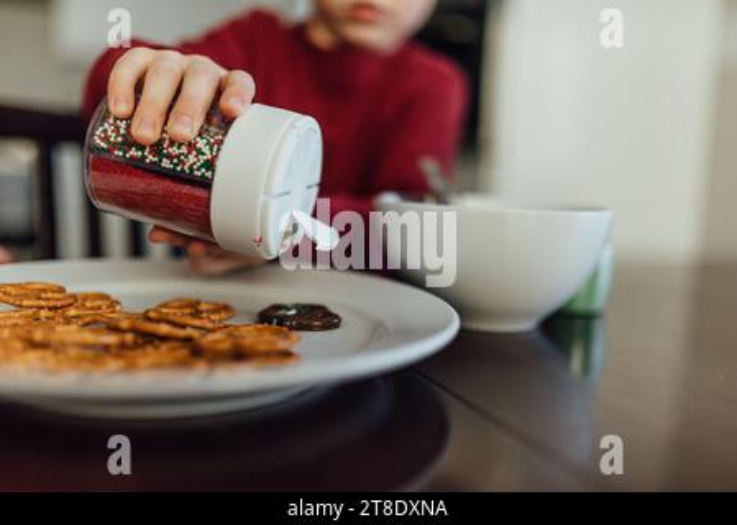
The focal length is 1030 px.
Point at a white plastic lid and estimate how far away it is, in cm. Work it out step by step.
Location: (265, 179)
Endpoints: (242, 253), (288, 112)
Apparent size = √((288 - 242)² + (253 - 112)²) = 148 px
Physical size ≈ 6.7 cm
Distance = focal length × physical size / apparent size = 1030 × 6.7 / 148 = 46.6 cm
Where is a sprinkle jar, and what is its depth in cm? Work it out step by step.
Location: (210, 176)
Endpoints: (86, 171), (319, 181)
Apparent size = √((319 - 86)² + (181 - 171)²) = 233 px
Physical size ≈ 10.7 cm
Distance = focal length × physical size / apparent size = 1030 × 10.7 / 233 = 47.3 cm
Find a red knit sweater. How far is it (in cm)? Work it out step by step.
Location: (340, 100)
Endpoints: (107, 51), (458, 140)
Apparent size = √((458 - 107)² + (140 - 51)²) = 362 px
Physical size ≈ 32.7 cm
Distance = focal length × physical size / apparent size = 1030 × 32.7 / 362 = 93.0 cm
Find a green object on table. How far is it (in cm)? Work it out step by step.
Location: (593, 289)
Endpoints: (578, 314), (613, 250)
Apparent size = √((613 - 578)² + (314 - 250)²) = 73 px
Physical size ≈ 4.3 cm
Distance = focal length × physical size / apparent size = 1030 × 4.3 / 73 = 60.7 cm
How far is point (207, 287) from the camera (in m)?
0.595
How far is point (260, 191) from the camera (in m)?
0.463
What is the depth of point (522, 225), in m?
0.535
